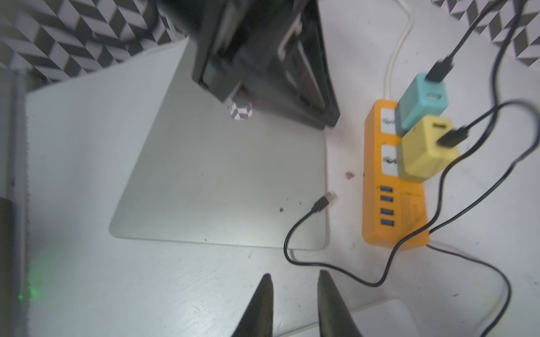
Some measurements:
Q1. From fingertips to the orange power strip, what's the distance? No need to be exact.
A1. Distance is 14 cm.

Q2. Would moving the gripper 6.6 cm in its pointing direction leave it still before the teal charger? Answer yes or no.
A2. yes

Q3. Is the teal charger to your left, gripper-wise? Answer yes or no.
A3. no

